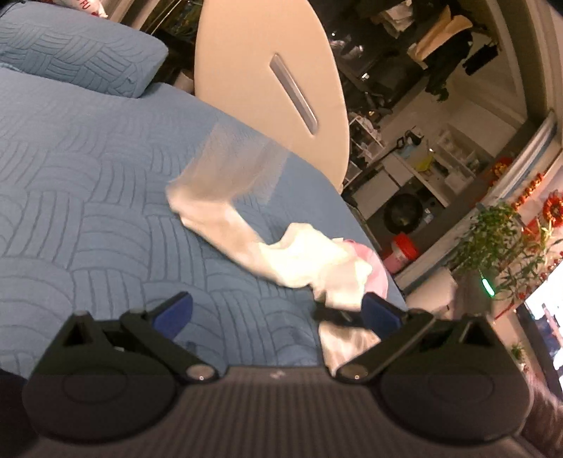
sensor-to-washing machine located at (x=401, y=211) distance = 9.6 feet
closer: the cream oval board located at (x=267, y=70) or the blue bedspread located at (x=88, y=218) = the blue bedspread
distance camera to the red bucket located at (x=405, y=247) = 8.2 feet
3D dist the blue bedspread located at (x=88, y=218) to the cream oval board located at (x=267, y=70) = 3.2 feet
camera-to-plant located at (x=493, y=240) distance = 5.6 feet
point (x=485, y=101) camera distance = 7.3 feet
